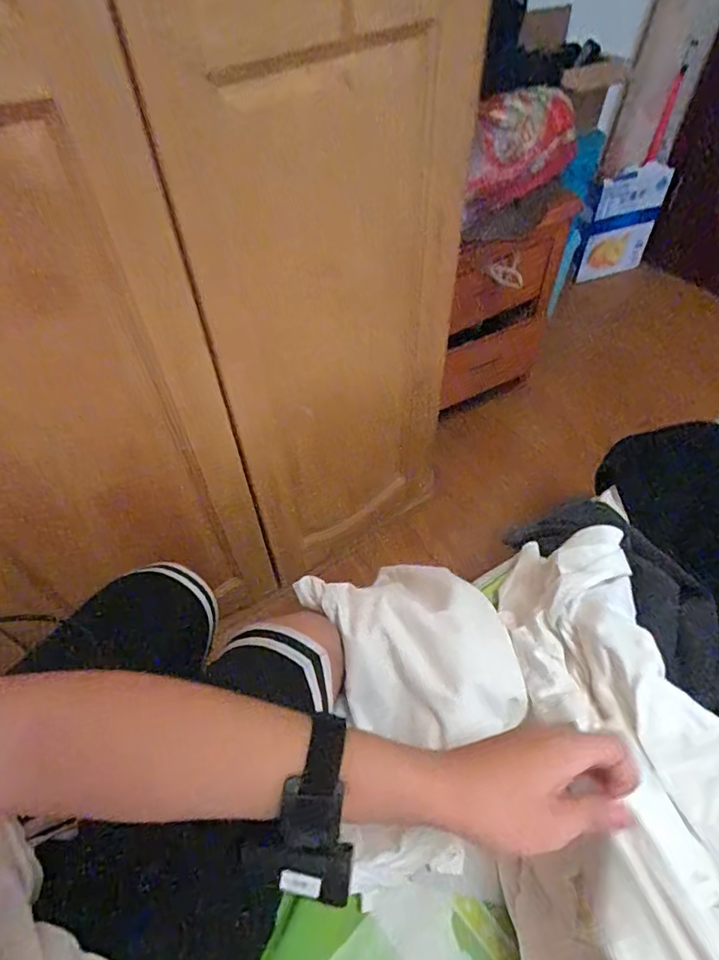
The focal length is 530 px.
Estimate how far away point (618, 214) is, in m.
1.496
